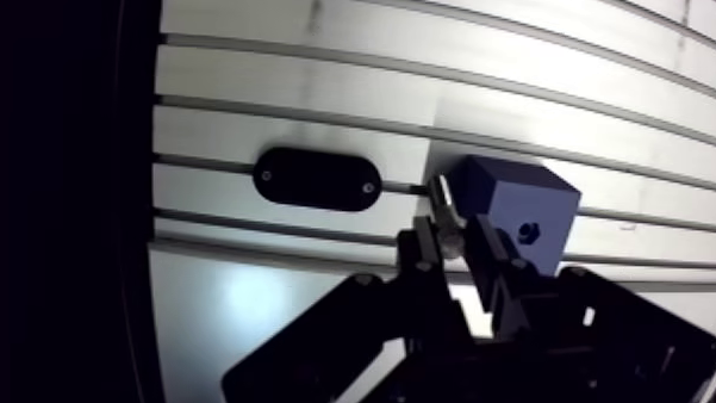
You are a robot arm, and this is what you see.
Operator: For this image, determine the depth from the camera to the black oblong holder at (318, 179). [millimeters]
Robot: Approximately 359 millimeters.
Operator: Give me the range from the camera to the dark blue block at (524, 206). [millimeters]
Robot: Approximately 320 millimeters.
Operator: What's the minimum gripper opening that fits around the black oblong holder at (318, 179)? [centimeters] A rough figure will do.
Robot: Approximately 4 centimeters.
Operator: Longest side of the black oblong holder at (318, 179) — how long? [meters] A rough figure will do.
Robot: Approximately 0.11 meters.
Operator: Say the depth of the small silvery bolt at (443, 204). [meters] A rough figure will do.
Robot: Approximately 0.19 meters.
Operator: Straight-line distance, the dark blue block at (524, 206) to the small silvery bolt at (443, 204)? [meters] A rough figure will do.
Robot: Approximately 0.16 meters.
